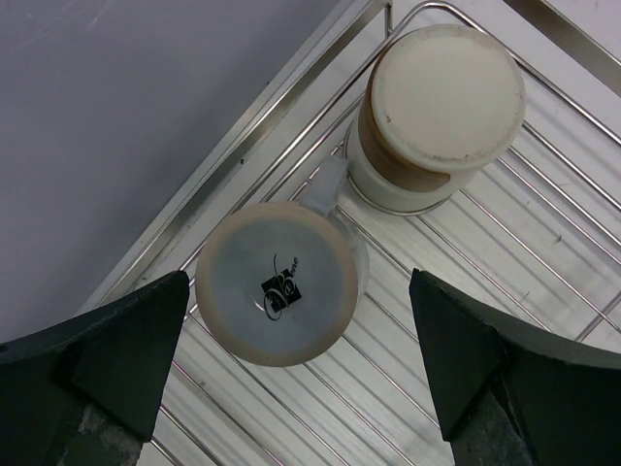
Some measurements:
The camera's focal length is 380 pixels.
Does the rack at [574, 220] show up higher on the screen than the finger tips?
Yes.
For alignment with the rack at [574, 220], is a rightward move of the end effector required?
yes
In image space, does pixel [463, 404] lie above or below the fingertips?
Pixel [463, 404] appears below the fingertips in the image.
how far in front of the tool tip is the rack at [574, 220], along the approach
The forward offset of the rack at [574, 220] from the gripper's fingertips along the gripper's axis is 97 millimetres.
